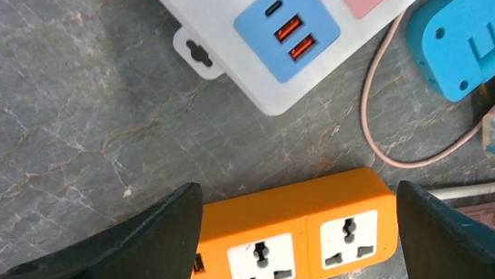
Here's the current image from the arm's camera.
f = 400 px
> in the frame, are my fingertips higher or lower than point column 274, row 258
higher
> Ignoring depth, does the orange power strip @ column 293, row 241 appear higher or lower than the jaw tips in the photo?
lower
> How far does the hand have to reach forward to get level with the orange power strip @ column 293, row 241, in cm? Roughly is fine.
approximately 1cm
